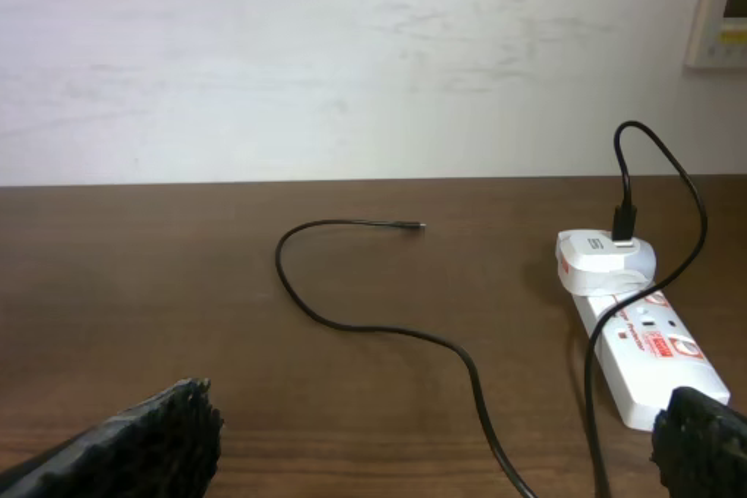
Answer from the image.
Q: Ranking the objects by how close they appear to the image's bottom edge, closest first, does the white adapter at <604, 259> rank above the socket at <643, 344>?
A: no
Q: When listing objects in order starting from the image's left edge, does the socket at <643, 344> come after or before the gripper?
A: after
